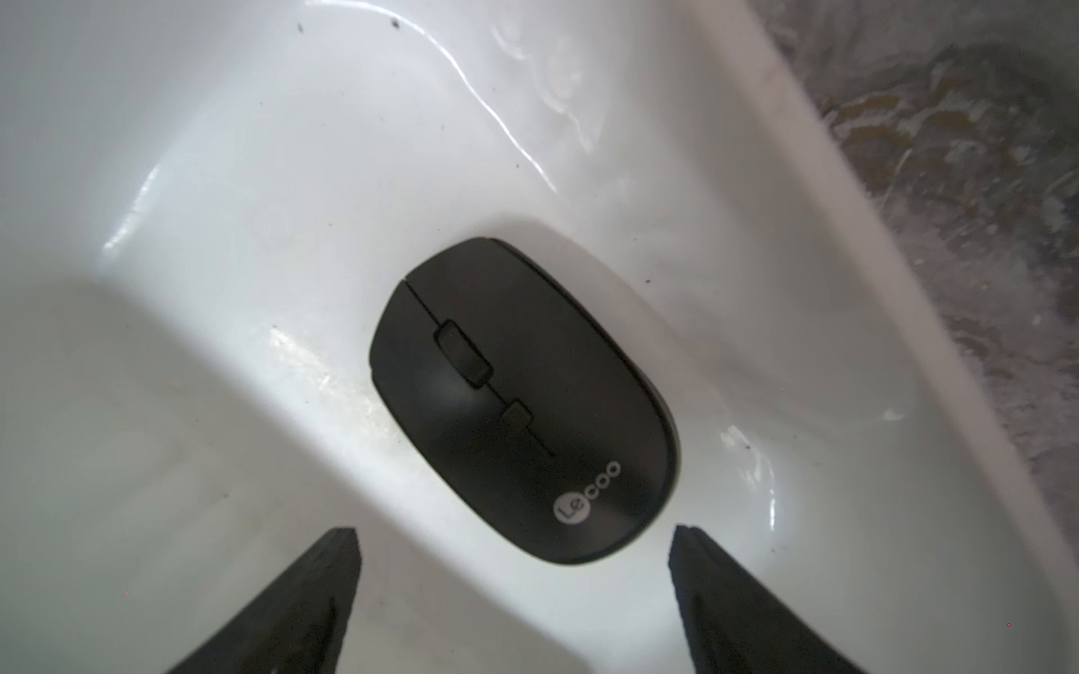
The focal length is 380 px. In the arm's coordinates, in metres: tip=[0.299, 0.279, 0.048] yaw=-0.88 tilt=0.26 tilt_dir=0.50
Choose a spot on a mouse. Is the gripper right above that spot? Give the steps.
Mouse: pixel (515, 394)
Going straight down, the gripper lands at: (515, 465)
Gap right in the image ≈ -0.002 m
Gap up in the image ≈ 0.033 m
Image right, in the arm's axes = (cos(yaw), sin(yaw)) = (cos(-0.88), sin(-0.88)) = (0.637, -0.771)
Image up, in the arm's axes = (-sin(yaw), cos(yaw)) = (0.771, 0.637)
Move = gap right × image right + gap up × image up = -0.002 × (0.637, -0.771) + 0.033 × (0.771, 0.637) = (0.024, 0.023) m
New position = tip + move = (0.299, 0.279) + (0.024, 0.023) = (0.323, 0.302) m
Length of the move = √(0.024² + 0.023²) = 0.033 m
Lined up (within 0.02 m)? 0.033 ≥ 0.02, so no
